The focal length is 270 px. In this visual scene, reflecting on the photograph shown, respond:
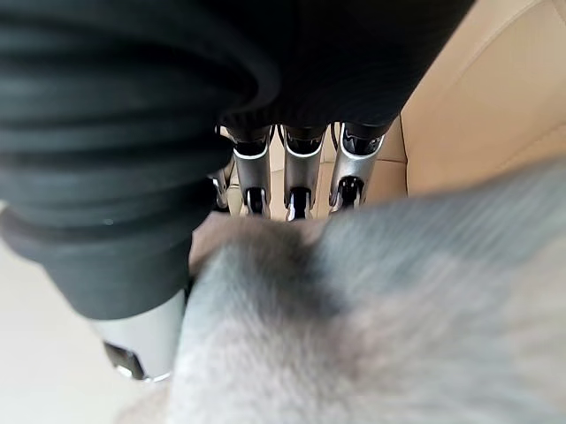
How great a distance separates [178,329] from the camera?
0.245 ft

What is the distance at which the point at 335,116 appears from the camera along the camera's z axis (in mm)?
86

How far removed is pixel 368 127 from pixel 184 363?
0.10 m

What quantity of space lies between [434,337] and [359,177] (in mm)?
92

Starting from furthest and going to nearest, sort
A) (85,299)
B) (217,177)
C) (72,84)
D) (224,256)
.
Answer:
(217,177), (224,256), (85,299), (72,84)

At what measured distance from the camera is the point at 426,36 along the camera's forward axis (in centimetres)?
6.0

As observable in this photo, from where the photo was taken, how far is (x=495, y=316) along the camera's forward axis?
2.39 inches

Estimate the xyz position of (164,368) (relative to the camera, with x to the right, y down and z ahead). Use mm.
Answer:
(-31, 40, 73)

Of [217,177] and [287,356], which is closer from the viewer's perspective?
[287,356]

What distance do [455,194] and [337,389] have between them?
6.0 centimetres

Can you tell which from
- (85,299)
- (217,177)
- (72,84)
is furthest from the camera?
(217,177)

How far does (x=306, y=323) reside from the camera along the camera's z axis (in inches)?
2.85

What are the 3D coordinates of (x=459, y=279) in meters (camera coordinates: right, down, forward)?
(0.045, 0.014, 0.066)

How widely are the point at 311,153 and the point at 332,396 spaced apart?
4.20 inches

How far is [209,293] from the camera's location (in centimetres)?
7.7

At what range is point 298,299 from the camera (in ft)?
0.26

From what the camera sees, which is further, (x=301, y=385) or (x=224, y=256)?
(x=224, y=256)

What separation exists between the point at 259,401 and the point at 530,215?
0.08m

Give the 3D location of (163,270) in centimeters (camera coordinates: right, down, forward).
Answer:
(-2.7, 1.2, 6.4)

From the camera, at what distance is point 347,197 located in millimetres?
148

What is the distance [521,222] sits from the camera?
0.06 m

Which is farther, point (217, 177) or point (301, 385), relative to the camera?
point (217, 177)
